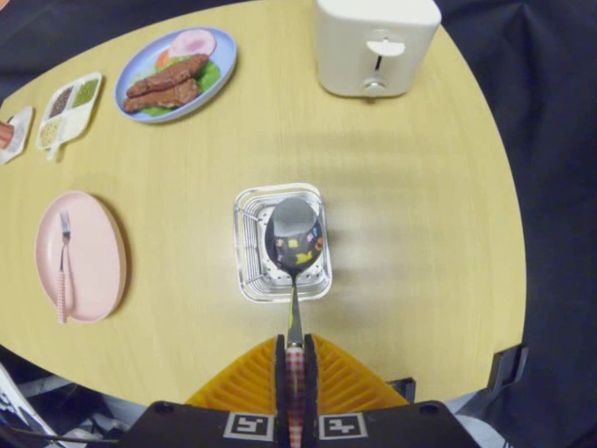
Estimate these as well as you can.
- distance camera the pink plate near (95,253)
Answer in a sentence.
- Seen from the camera, the pink plate near (95,253) lies at a depth of 33.2 cm.
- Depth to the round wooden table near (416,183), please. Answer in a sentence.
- The round wooden table near (416,183) has a depth from the camera of 32.1 cm.
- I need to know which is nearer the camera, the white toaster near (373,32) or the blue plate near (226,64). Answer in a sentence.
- Comparing how far the white toaster near (373,32) and the blue plate near (226,64) are from the camera, the nearer is the white toaster.
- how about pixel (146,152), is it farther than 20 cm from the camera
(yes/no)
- yes
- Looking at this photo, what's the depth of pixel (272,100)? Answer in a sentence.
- Measured from the camera, pixel (272,100) is 34.6 cm away.
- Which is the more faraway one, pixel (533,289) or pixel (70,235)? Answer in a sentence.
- Of the two, pixel (533,289) and pixel (70,235), the farther is pixel (70,235).
